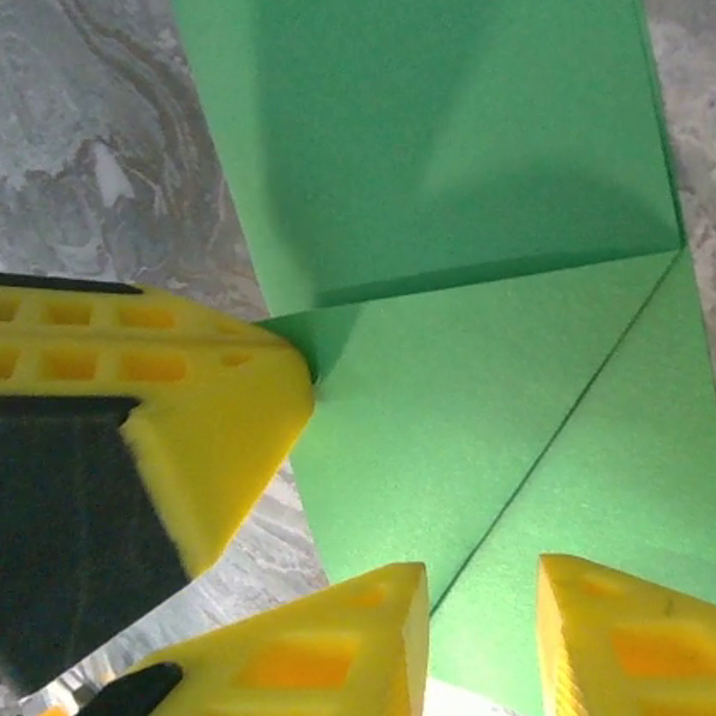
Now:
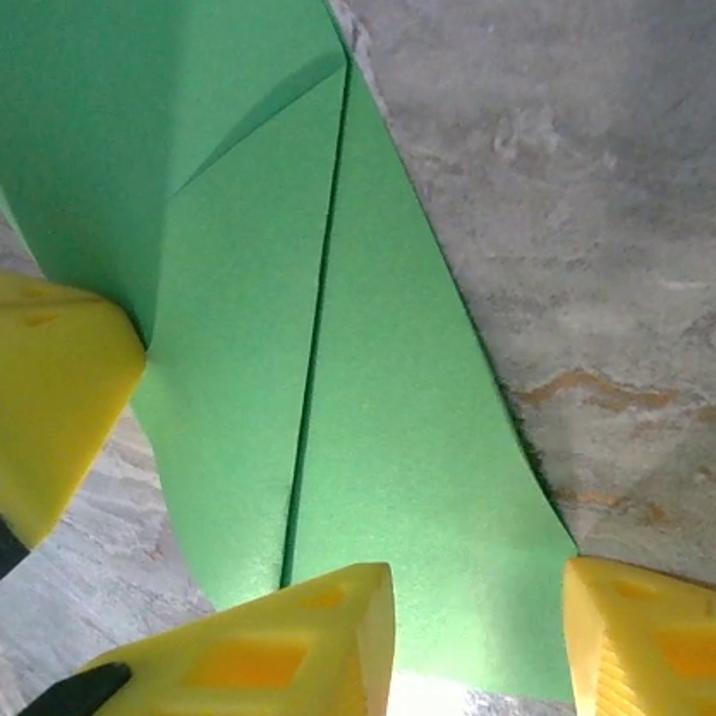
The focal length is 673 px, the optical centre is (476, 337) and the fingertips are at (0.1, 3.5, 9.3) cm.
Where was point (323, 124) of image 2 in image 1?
[633, 287]
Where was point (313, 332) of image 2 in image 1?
[552, 436]
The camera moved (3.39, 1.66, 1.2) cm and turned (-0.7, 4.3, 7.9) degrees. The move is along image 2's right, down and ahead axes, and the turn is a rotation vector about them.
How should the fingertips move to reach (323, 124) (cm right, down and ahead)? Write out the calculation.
Same point in image 1: (633, 287)
Lens distortion: small
Without the rotation = (633, 287) rotated by (0.7, -4.3, -7.9) degrees = (572, 262)
Parallax in x = 572 − 323 = 249 px
Pixels from centre = 572 − 476 = 96 px
Depth = (focal length × move right − pixels from centre × move ahead) ÷ parallax = (673 × 3.39 − 96 × 1.2) ÷ 249 = (2281.47 − 115.2) ÷ 249 = 2166.27 ÷ 249 = 8.7 cm
Right of the camera = (x − centre x) × depth ÷ focal length = (323 − 476) × 8.7 ÷ 673 = -2.0 cm
Down from the camera = (y − centre y) × depth ÷ focal length = (124 − 337) × 8.7 ÷ 673 = -2.8 cm
Offset = (right, down, depth) − fingertips = (-2.0, -2.8, 8.7) − (0.1, 3.5, 9.3) = (-2.1, -6.3, -0.6) cm
If I closed now, would that point be between the fingertips? no
